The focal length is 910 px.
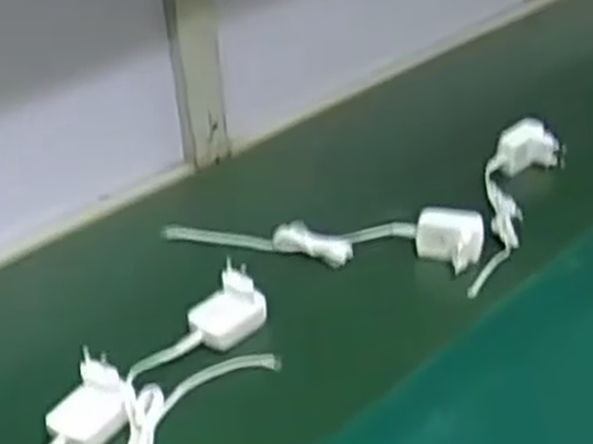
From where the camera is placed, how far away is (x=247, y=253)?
2.962 ft

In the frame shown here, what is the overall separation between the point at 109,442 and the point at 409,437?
22.1 cm

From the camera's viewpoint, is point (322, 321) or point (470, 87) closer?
point (322, 321)

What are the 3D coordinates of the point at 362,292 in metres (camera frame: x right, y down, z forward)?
(0.060, 0.064, 0.827)

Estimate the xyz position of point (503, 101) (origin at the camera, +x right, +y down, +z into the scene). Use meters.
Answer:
(0.351, -0.205, 1.539)

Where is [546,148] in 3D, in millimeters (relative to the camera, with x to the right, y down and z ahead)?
(279, -82, 1009)

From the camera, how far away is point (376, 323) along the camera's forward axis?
0.77 m

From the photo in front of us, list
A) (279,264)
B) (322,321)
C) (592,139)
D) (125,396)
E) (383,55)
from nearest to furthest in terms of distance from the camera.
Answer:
(125,396) → (322,321) → (279,264) → (592,139) → (383,55)

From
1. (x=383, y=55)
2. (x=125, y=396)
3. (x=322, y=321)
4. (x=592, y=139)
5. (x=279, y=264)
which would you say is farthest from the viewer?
(x=383, y=55)

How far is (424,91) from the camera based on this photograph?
161.8 centimetres

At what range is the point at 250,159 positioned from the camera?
1.04 meters

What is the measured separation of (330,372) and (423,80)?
997mm

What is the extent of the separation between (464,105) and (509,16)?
0.17 meters

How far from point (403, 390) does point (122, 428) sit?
21.3 centimetres

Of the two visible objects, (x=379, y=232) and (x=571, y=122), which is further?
(x=571, y=122)

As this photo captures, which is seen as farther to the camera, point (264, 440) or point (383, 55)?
point (383, 55)

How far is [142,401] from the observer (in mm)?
701

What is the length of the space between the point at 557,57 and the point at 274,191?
26.36 inches

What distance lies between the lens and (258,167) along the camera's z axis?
3.395 feet

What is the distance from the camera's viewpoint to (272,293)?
32.82 inches

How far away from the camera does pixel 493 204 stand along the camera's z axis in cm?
93.6

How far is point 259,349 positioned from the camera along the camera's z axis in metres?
0.77

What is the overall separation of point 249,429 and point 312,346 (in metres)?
0.09
